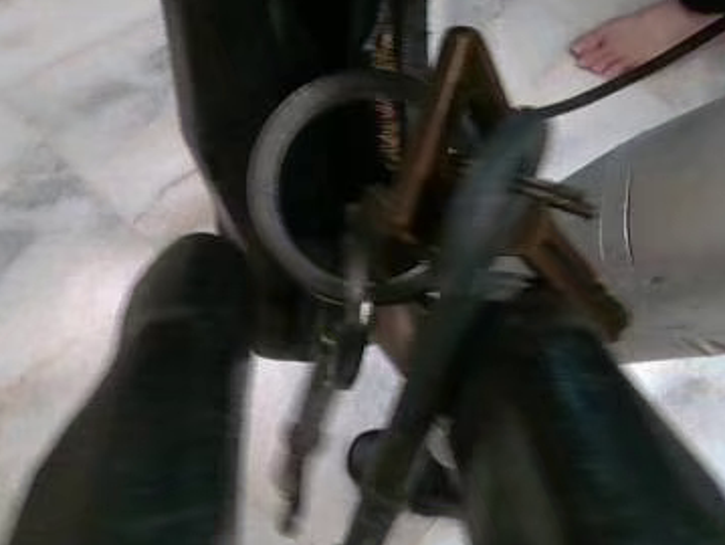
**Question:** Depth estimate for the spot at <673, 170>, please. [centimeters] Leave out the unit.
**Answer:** 27.9

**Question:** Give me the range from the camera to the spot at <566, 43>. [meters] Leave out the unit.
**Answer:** 1.065

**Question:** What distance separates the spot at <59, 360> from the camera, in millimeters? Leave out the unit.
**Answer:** 845

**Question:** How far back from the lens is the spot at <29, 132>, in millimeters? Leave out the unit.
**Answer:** 931

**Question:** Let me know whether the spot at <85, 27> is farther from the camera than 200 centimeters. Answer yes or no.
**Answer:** No

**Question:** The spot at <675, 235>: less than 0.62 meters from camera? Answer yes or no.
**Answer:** Yes

